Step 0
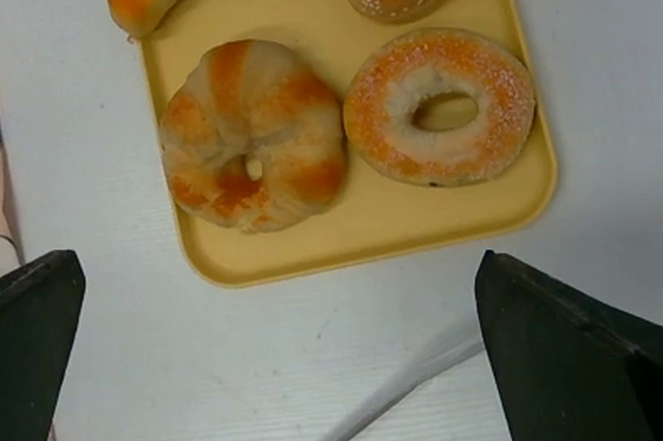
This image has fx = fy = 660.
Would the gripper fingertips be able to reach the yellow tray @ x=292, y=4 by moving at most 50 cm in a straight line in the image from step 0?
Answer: yes
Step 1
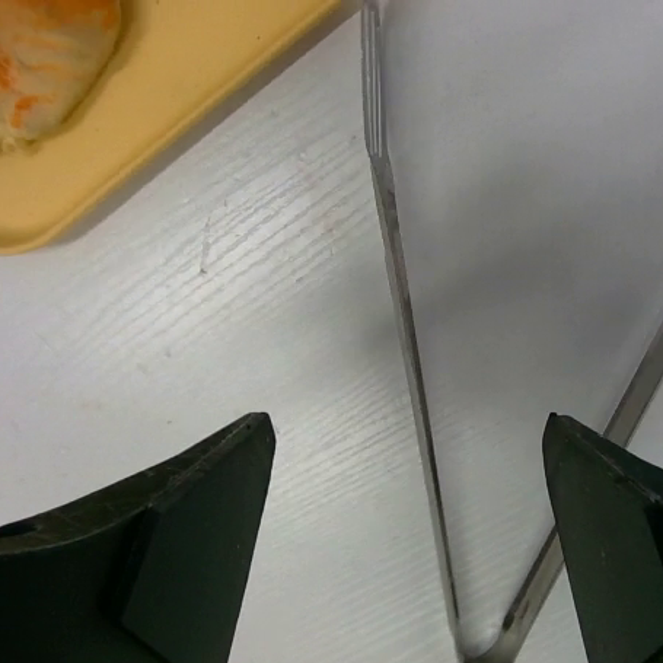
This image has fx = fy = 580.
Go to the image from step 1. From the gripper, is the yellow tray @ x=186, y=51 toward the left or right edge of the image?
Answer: left
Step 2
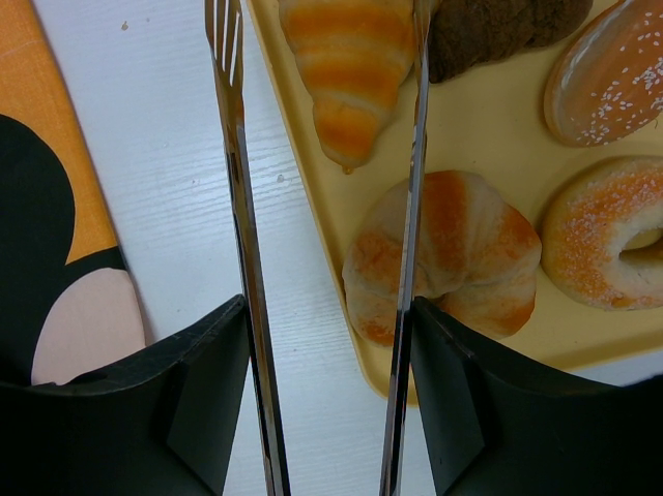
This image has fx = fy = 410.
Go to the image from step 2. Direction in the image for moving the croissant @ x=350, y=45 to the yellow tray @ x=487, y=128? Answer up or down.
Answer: down
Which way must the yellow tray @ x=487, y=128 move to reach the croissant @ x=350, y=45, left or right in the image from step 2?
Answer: left
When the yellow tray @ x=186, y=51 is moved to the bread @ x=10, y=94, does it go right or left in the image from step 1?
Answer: left
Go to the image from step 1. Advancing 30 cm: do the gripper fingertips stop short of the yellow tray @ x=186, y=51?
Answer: no
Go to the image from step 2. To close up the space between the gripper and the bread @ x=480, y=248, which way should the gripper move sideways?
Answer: right
